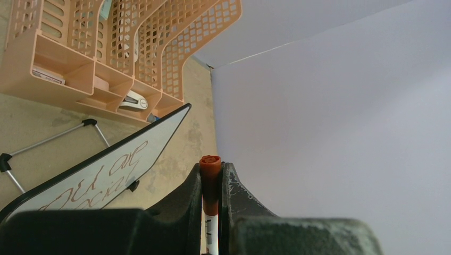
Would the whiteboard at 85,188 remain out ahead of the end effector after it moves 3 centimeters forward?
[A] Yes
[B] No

[A] Yes

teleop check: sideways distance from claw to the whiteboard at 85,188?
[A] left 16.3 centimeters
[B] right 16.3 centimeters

[A] left 16.3 centimeters

